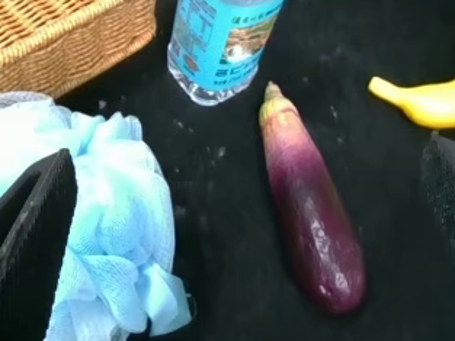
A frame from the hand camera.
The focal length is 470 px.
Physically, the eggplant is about 17 cm in length.
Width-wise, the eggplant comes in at 4 cm.
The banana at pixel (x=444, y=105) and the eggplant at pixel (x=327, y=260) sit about 17 cm from each other.
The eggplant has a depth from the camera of 28 cm.
